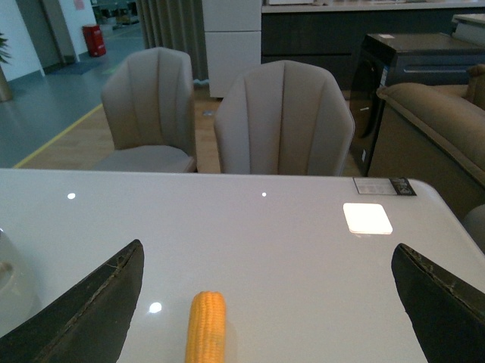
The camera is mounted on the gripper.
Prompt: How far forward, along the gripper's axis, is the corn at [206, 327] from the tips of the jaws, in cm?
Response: 16.5 centimetres.

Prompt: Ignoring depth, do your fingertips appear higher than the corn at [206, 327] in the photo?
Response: Yes.

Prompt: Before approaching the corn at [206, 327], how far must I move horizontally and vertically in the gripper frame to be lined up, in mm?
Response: 55 millimetres left, 282 millimetres down.

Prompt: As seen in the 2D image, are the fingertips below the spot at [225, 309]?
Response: No.

